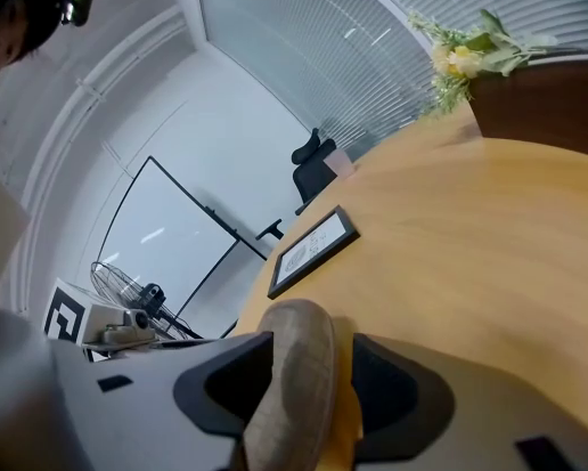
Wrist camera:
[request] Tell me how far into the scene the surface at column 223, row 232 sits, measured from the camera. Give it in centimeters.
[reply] 115.3 centimeters.
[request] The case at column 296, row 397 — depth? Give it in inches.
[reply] Estimated at 3.1 inches.
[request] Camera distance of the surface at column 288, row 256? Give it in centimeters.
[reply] Maybe 39.6 centimeters.
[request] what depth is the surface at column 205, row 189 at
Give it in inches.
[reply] That's 54.8 inches.
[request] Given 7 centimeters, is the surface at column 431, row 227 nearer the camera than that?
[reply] No
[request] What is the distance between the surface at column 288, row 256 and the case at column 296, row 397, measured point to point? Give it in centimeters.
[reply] I'd say 32.1 centimeters.
